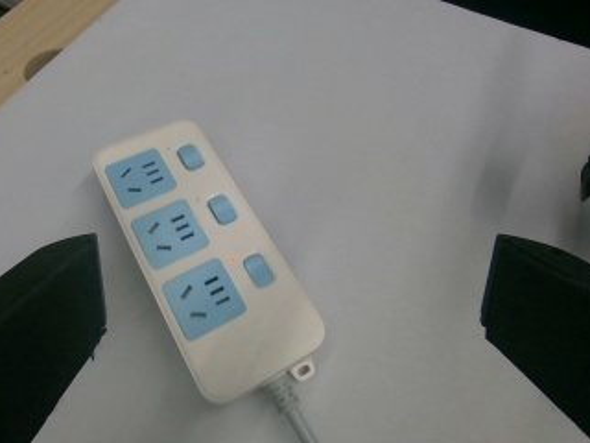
**Which object lies further away from the lens, the strip at (205,259) or point (561,191)?**
Point (561,191)

**What is the depth value of point (478,240)?**
28.3 centimetres

**Tell me how far into the scene point (329,24) sits, measured from the camera.**
36.1 centimetres

**What's the front-to-back distance from point (187,259) to point (28,170), relative to the camera?**
3.9 centimetres

**From point (329,24), how far is point (264,395)?**
31.0 centimetres

